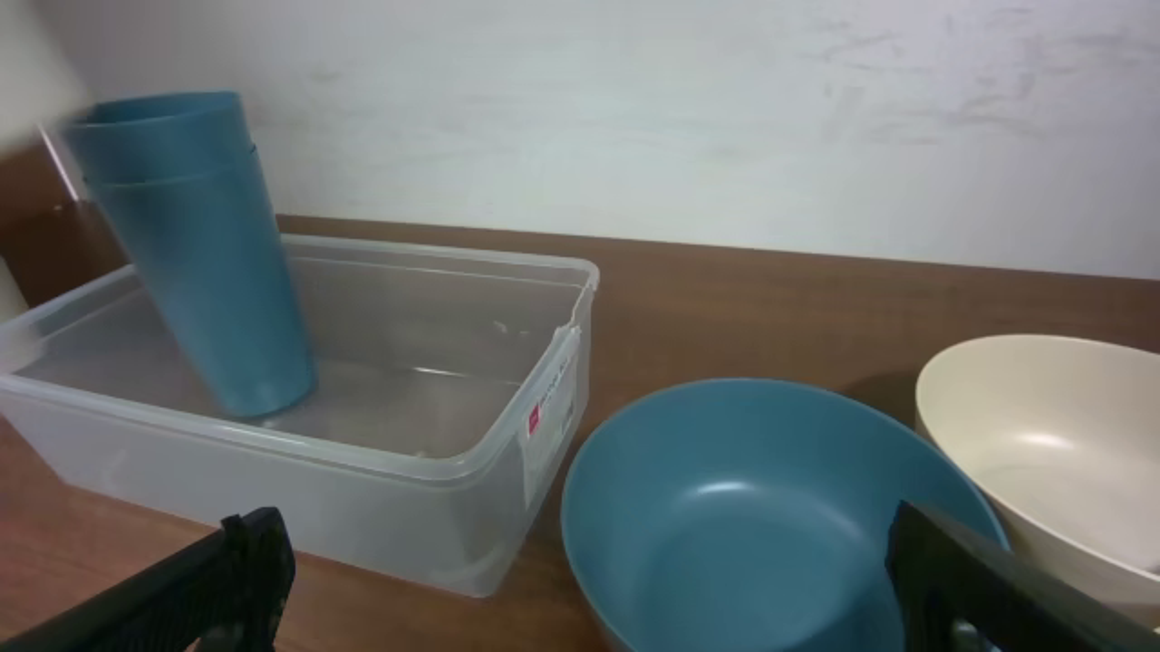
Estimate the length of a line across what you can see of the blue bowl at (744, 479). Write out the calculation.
True span ≈ 16.5 cm
Edges: (562, 516), (994, 516)
Span in pixels = 994 - 562 = 432 px
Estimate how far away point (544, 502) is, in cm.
32.3
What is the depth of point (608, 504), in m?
0.28
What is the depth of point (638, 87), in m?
0.56
